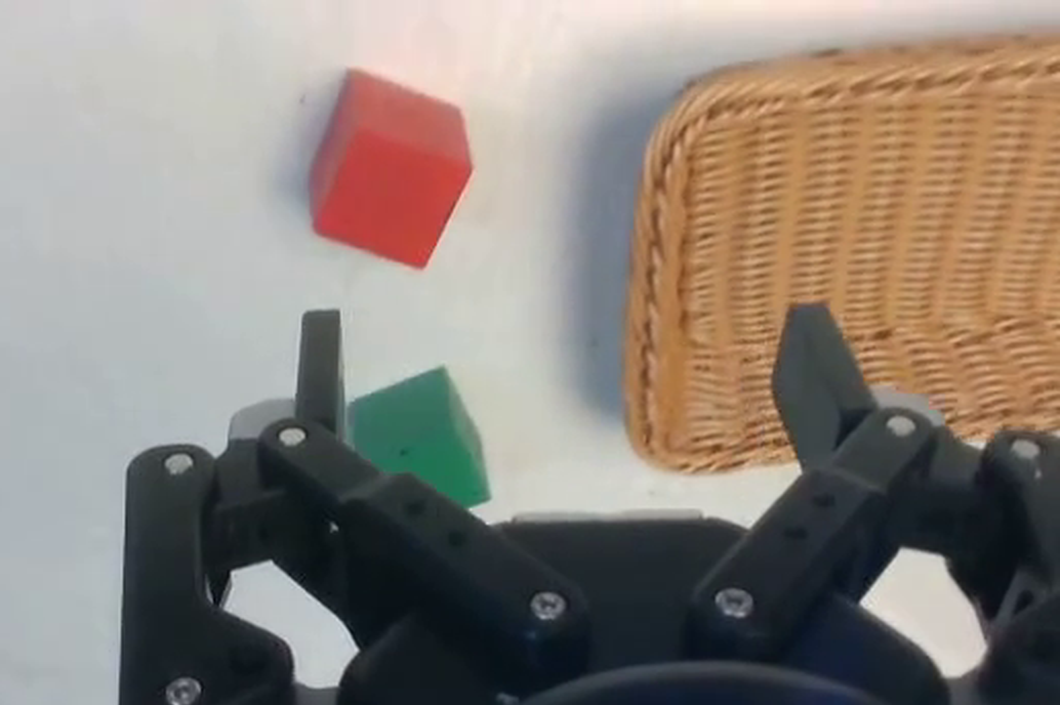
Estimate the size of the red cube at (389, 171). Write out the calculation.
Actual size ≈ 6.8 cm
Edge pixels: (359, 249), (420, 92)
Apparent size = sqrt((420 - 359)^2 + (249 - 92)^2) = 168 px
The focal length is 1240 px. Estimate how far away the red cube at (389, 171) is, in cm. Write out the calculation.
Depth = focal length * actual size / apparent size = 1240 * 6.8 / 168 = 50.2 cm
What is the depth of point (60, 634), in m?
0.71
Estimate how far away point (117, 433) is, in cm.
61.3
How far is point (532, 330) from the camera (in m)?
0.59
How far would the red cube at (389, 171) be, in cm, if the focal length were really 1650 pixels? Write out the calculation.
Depth = focal length * actual size / apparent size = 1650 * 6.8 / 168 = 66.8 cm
